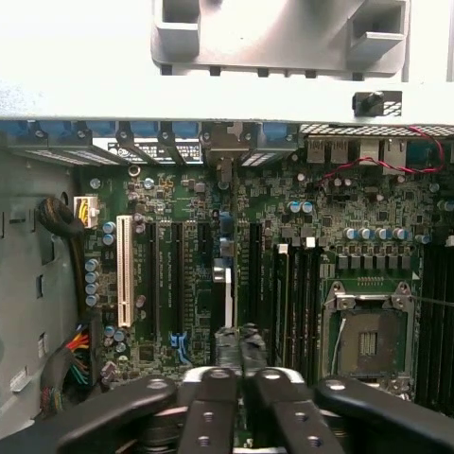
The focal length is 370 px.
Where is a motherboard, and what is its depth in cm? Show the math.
Position in the image: (304, 248)
Opposite edges: (85, 254), (423, 270)
Span in the image = sqrt((423 - 85)^2 + (270 - 254)^2) = 338 px
Real span: about 27.4 cm
Depth = focal length * real span / span in the image = 370 * 27.4 / 338 = 30.0 cm
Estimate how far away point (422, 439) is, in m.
0.080
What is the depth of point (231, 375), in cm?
11.1
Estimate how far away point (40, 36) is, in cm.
29.5
